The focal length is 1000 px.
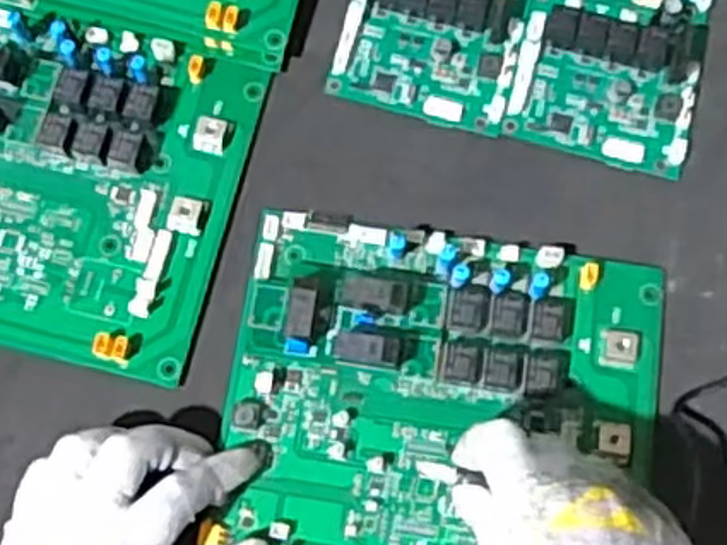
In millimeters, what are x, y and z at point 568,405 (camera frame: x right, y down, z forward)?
(98, 63, 488)

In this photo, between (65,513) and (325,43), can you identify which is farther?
(325,43)

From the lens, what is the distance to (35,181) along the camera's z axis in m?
0.51

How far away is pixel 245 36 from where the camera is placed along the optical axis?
20.37 inches

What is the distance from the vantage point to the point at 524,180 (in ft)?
1.70

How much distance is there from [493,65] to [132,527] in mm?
291

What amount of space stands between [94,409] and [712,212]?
12.75 inches

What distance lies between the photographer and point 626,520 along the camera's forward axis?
1.262ft

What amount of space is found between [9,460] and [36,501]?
40 millimetres

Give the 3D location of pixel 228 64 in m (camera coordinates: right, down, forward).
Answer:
(-0.072, -0.111, 0.525)

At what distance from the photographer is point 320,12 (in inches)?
21.07

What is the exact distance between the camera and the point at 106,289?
494 millimetres

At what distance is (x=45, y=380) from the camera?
19.29 inches

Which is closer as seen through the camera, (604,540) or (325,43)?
(604,540)

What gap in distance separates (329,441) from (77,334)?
0.13 metres

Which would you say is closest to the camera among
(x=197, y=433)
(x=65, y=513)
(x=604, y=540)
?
(x=604, y=540)

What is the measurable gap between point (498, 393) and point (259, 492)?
0.12 metres

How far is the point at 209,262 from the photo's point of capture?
19.71 inches

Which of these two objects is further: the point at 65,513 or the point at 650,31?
the point at 650,31

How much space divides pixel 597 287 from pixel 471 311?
0.220ft

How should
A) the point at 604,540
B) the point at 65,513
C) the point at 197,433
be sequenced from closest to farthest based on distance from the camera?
the point at 604,540, the point at 65,513, the point at 197,433

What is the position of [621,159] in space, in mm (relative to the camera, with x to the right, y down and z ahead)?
(132, -59, 518)

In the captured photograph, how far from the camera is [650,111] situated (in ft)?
1.72
